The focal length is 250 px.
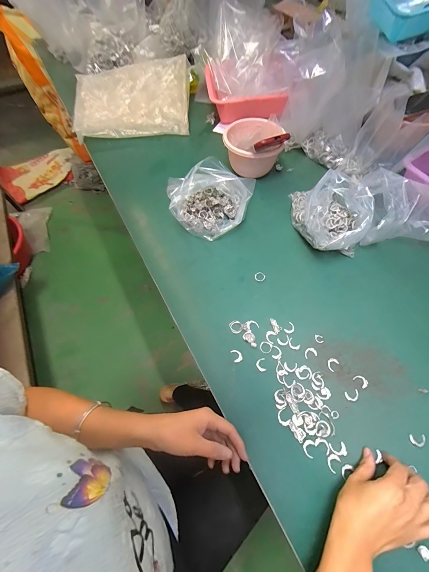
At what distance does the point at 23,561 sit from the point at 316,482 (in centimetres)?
32.6

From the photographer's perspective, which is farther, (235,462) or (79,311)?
(79,311)

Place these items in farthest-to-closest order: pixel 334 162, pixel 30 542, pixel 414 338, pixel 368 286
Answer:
1. pixel 334 162
2. pixel 368 286
3. pixel 414 338
4. pixel 30 542

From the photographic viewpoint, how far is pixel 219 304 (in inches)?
18.46

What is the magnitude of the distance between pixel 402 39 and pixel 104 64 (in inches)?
34.23

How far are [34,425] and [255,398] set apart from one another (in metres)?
0.286

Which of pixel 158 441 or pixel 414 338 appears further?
pixel 414 338

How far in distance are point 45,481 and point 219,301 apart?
33.6 centimetres

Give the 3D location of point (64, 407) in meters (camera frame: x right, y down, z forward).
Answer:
(-0.205, 0.166, 0.340)

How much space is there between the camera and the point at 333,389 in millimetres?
394

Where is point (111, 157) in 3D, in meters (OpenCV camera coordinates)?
(-0.284, -0.354, 0.686)

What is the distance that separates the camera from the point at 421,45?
603 millimetres

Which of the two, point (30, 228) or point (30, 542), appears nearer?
point (30, 542)

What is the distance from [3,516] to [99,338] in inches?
44.18

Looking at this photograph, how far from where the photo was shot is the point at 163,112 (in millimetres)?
724

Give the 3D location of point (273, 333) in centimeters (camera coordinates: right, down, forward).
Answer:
(10.4, 8.4, 44.0)

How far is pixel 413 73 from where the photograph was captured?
647 mm

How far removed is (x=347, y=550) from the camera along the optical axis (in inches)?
10.48

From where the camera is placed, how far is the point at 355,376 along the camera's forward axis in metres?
0.404

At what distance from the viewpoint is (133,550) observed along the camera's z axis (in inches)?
8.17

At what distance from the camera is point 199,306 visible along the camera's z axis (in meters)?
0.467

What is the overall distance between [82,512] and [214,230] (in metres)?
0.469

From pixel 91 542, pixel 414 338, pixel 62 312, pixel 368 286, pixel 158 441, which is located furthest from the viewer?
pixel 62 312
